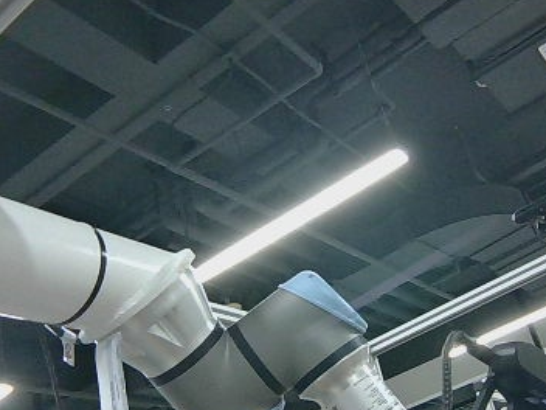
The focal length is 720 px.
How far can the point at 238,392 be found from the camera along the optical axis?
2.917 feet

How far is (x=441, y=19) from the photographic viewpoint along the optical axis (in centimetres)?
377.6

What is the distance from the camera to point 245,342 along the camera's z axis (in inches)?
35.56

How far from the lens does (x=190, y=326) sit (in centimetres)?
88.5

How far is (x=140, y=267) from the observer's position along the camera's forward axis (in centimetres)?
86.2

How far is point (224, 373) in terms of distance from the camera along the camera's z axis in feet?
2.914

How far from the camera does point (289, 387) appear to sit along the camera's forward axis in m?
0.909

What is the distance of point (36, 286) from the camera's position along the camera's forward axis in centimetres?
76.1
